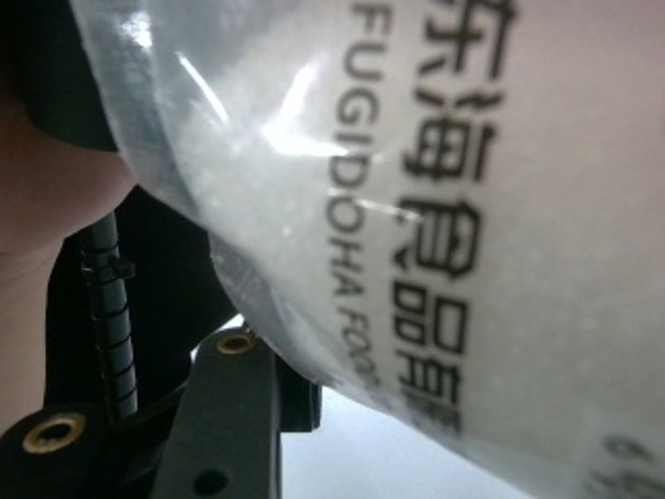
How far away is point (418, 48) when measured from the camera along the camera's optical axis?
4.5cm

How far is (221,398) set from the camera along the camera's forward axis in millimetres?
78

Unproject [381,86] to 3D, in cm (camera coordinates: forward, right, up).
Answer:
(4.8, 0.5, 1.7)

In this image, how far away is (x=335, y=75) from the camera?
50 millimetres

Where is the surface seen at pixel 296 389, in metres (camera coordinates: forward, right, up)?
(0.094, -0.007, -0.029)

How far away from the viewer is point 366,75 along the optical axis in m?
0.05

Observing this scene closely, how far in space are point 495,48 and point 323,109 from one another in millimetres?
19

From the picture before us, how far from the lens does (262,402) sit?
78 millimetres

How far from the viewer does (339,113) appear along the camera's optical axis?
5.1cm

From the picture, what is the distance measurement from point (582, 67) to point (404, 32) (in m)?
0.02

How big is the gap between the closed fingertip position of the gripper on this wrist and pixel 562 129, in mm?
74

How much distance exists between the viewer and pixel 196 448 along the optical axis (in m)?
0.07

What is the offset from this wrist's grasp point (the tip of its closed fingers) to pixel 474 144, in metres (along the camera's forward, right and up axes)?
(-0.068, 0.001, 0.019)

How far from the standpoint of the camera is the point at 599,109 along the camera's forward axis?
0.04 meters

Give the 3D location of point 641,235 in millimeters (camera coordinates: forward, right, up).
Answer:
(39, 28, 1)

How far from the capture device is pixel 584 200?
0.04m
